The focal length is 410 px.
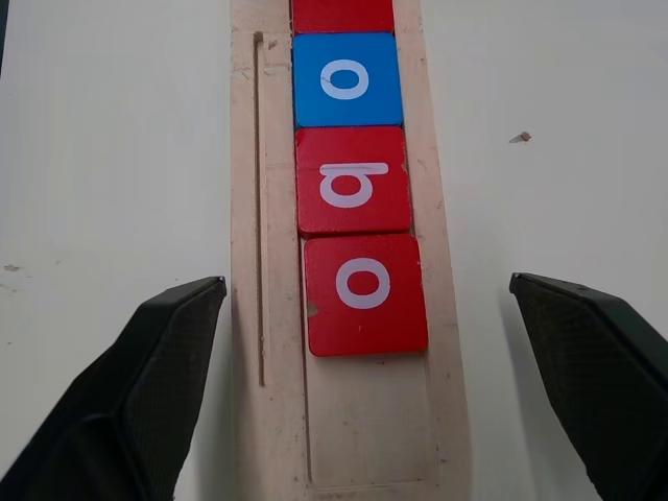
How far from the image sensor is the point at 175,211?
0.12 metres

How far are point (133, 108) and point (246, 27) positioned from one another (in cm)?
4.2

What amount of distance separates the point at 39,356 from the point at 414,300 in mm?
102

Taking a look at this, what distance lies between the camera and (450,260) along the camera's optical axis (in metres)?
0.11

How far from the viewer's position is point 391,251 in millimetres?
105

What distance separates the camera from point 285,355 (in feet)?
0.34

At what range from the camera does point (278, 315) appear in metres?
0.10

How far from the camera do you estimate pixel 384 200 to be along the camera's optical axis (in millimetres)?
108

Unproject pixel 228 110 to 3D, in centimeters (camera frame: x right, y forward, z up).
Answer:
(-3.1, 12.5, 4.3)

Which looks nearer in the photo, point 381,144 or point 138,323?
point 138,323

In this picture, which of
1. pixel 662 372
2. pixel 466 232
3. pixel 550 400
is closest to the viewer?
pixel 662 372

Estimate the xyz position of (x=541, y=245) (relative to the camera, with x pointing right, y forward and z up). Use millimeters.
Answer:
(62, 119, 1)

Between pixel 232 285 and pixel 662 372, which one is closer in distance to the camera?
pixel 662 372

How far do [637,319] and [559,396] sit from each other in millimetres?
22

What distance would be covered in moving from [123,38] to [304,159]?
75 mm

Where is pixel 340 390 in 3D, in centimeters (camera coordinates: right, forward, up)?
(0.3, 10.2, -3.5)

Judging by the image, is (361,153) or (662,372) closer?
(662,372)

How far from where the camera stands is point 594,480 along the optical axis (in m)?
0.07

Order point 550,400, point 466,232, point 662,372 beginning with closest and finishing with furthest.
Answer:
point 662,372
point 550,400
point 466,232

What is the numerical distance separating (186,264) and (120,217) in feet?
0.08

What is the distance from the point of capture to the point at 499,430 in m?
0.11

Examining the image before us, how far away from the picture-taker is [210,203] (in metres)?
0.12

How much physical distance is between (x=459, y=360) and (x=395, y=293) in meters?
0.03
